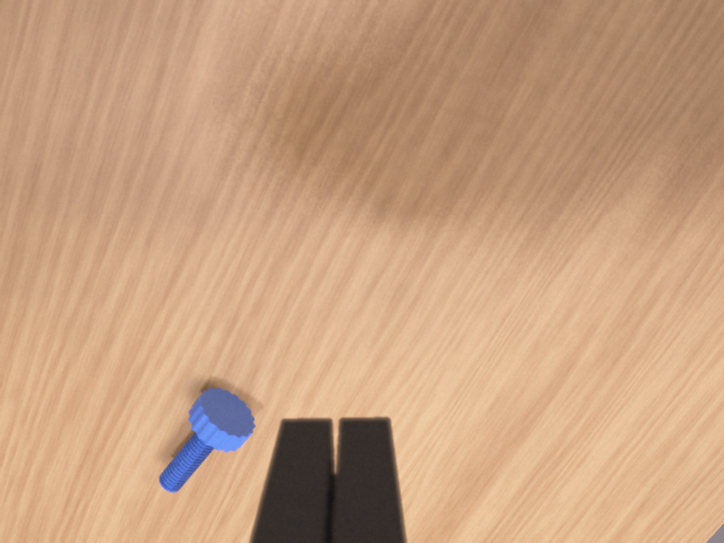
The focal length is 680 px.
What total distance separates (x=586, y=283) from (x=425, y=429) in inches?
2.70

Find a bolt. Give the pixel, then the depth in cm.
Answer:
[213, 429], 19.4 cm

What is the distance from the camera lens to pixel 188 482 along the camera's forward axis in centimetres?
22.5

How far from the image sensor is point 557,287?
19.8 centimetres

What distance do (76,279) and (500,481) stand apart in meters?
0.150

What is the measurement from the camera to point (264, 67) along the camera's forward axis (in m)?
0.170

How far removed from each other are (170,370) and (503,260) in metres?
0.105

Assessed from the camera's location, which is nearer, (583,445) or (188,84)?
(188,84)

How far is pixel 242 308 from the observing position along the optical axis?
19.8 cm

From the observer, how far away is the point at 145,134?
0.577 ft

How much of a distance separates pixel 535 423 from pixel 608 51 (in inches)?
4.54

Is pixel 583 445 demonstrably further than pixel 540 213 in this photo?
Yes

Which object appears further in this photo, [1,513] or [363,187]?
[1,513]

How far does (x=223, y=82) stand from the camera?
17.1 centimetres

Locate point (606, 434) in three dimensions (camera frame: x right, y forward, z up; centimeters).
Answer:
(8.0, 22.1, -5.3)

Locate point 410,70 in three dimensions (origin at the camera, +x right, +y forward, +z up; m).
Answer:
(0.012, 0.171, 0.051)

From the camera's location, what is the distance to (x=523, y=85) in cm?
17.3

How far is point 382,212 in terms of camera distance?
18.7 centimetres
